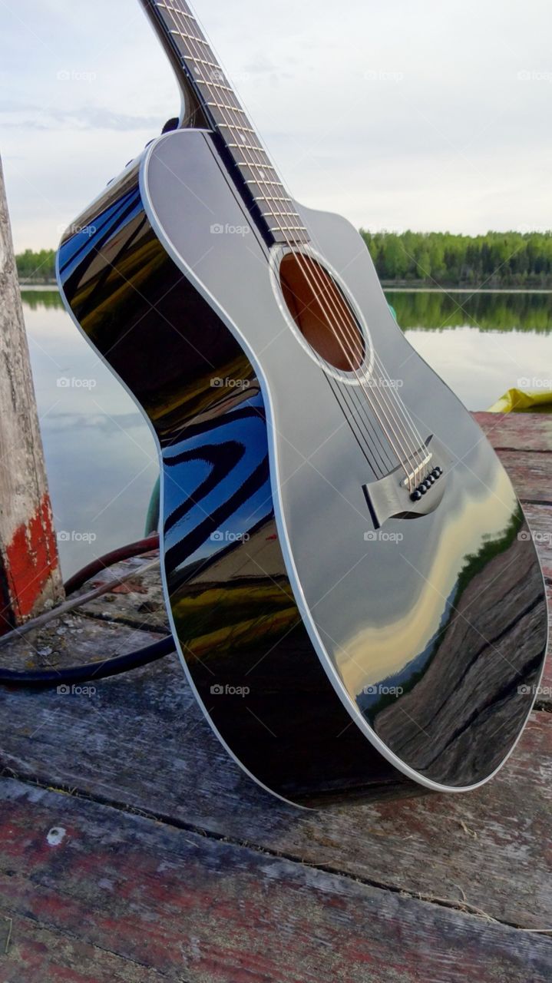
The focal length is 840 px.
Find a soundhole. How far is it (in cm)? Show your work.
Location: (321, 312)
Endpoints: (287, 253), (355, 369)
Size in the image = √((355 - 287)² + (369 - 253)²) = 134 px
True size ≈ 10.5 cm
Distance = focal length · true size / size in the image = 840 · 10.5 / 134 = 65.8 cm
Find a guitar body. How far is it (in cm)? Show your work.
Location: (309, 502)
Endpoints: (137, 163), (451, 787)
Size in the image = √((451 - 137)² + (787 - 163)²) = 699 px
True size ≈ 44.6 cm
Distance = focal length · true size / size in the image = 840 · 44.6 / 699 = 53.6 cm
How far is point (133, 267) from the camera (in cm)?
57.0
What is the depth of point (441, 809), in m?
0.569
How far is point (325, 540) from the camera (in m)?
0.496
